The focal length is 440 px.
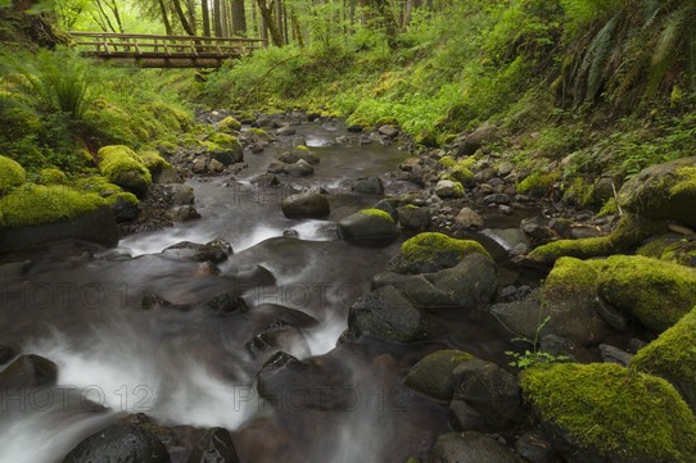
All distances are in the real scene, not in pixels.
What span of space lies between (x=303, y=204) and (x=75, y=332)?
3849mm

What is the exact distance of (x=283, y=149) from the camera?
12.8m

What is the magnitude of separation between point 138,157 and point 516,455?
24.7ft

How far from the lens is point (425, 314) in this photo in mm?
4312

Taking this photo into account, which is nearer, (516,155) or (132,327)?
(132,327)

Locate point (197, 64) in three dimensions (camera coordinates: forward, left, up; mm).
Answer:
(22085, 7481, 8297)

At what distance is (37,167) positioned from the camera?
633 centimetres

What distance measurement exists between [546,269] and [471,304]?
1.21 m

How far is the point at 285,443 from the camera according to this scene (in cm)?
312

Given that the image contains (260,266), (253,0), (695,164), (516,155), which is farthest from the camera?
(253,0)

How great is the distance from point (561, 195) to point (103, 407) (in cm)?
633

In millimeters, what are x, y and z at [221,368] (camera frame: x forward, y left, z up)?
(3964, 1121, -1220)

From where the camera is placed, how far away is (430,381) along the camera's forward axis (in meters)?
3.33

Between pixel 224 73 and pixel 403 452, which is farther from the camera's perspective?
pixel 224 73

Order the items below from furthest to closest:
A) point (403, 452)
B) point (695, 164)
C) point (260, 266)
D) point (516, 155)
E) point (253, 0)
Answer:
point (253, 0)
point (516, 155)
point (260, 266)
point (695, 164)
point (403, 452)

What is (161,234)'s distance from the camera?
6.56 meters

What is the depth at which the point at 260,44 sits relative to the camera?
85.0ft

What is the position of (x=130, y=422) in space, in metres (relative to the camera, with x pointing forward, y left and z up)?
(3.09, 1.49, -1.31)

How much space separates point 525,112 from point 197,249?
22.4 feet

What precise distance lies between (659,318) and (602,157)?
3451 mm

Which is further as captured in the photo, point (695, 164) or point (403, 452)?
point (695, 164)

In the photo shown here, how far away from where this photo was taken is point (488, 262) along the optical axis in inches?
185

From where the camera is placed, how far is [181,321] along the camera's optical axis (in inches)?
180
